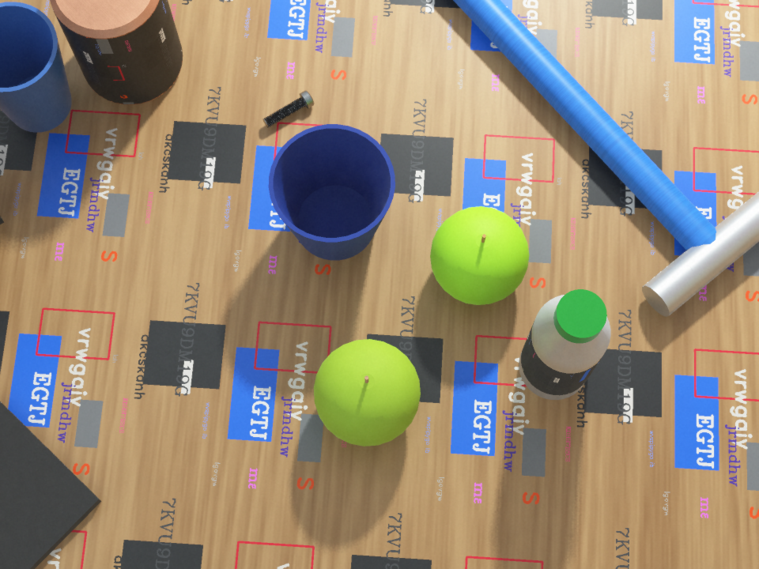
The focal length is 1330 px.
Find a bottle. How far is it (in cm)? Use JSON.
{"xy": [564, 344], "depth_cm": 80.3}
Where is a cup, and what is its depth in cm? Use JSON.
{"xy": [332, 189], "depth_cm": 94.5}
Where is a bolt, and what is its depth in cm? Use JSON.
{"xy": [289, 109], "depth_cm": 95.9}
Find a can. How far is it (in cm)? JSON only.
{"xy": [122, 46], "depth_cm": 88.1}
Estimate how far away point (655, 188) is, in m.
0.924
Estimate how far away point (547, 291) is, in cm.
92.8
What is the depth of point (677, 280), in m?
0.902
